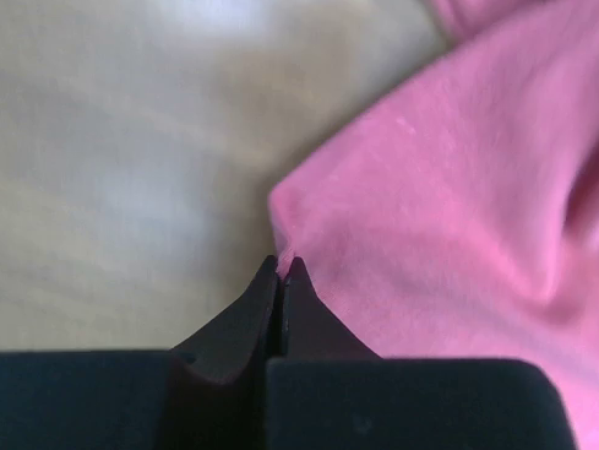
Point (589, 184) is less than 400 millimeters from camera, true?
yes

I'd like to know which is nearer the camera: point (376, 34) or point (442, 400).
It looks like point (442, 400) is nearer.

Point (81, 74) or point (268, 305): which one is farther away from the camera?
Point (81, 74), it's more distant.

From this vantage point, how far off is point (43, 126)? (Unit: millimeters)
Roughly 137 millimeters from the viewpoint.

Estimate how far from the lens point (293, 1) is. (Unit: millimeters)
129 millimeters from the camera.

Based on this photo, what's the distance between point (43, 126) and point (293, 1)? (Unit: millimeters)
They're about 80 millimeters apart.

